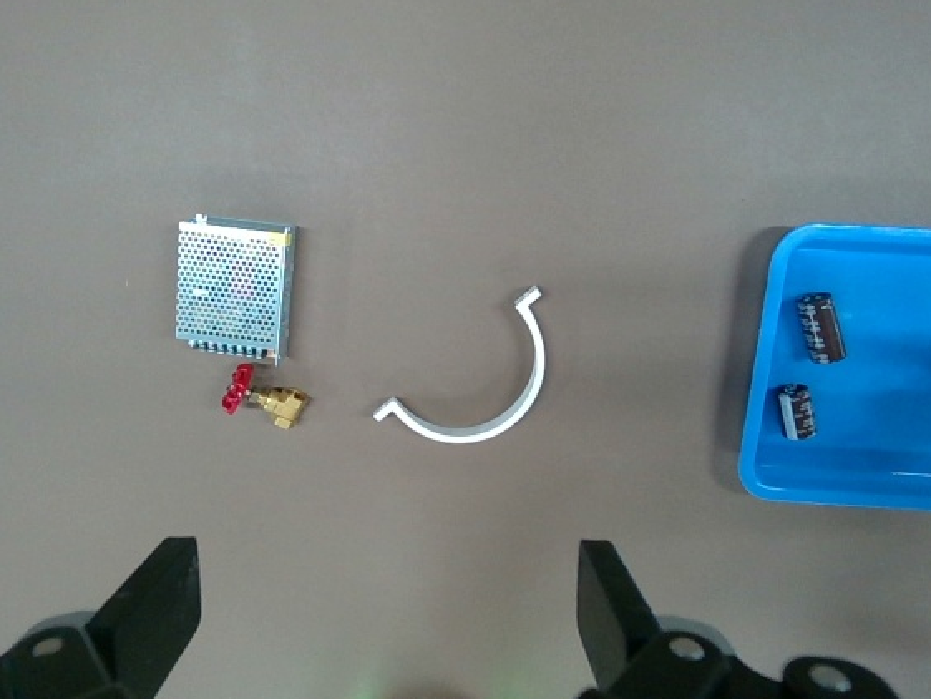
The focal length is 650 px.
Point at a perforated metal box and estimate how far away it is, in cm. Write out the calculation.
Location: (233, 263)
Edges: (228, 352), (238, 220)
Size in the image = sqrt((238 - 228)^2 + (352 - 220)^2) = 132 px
Real size ≈ 12.4 cm
Distance from the camera = focal length * real size / size in the image = 650 * 12.4 / 132 = 61.1 cm
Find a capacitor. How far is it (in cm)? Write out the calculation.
Location: (818, 324)
Edges: (812, 295), (829, 362)
Size in the image = sqrt((829 - 812)^2 + (362 - 295)^2) = 69 px
Real size ≈ 6.5 cm
Distance from the camera = focal length * real size / size in the image = 650 * 6.5 / 69 = 61.2 cm
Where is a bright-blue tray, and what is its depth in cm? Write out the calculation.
Location: (882, 449)
Edges: (845, 503), (861, 226)
Size in the image = sqrt((861 - 845)^2 + (503 - 226)^2) = 277 px
Real size ≈ 26.4 cm
Distance from the camera = focal length * real size / size in the image = 650 * 26.4 / 277 = 61.9 cm
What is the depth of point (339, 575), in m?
0.687
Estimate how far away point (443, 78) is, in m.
0.579
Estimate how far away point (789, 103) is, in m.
0.570
